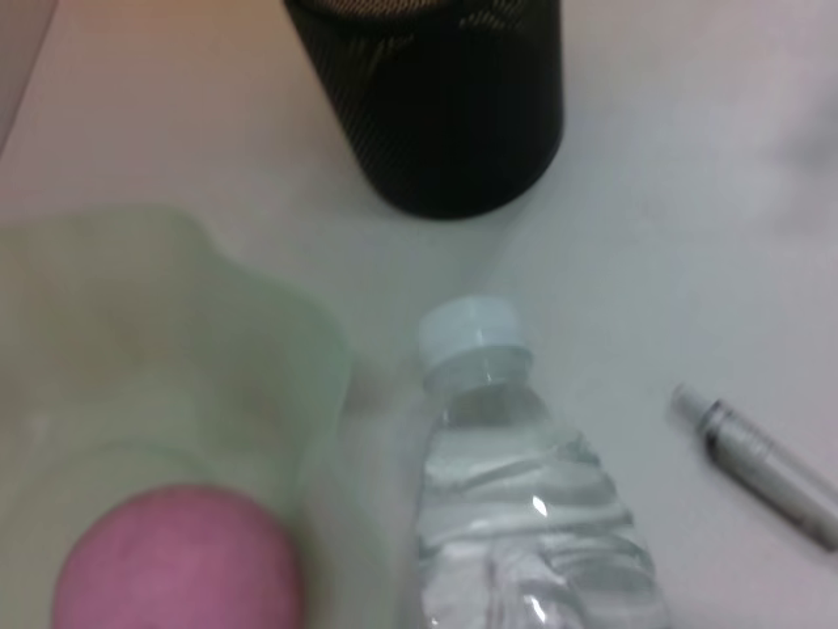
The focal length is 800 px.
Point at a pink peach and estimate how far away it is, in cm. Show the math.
Position in the image: (176, 562)
Edges: (68, 557), (295, 557)
Size in the image = 295 - 68 = 227 px
Real size: about 6.1 cm
Depth = focal length * real size / size in the image = 800 * 6.1 / 227 = 21.5 cm
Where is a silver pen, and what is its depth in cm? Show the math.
Position in the image: (765, 464)
Edges: (743, 487), (778, 442)
Size in the image = sqrt((778 - 743)^2 + (487 - 442)^2) = 57 px
Real size: about 1.6 cm
Depth = focal length * real size / size in the image = 800 * 1.6 / 57 = 22.5 cm
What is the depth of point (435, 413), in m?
0.264
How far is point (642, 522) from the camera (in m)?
0.238
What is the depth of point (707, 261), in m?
0.263
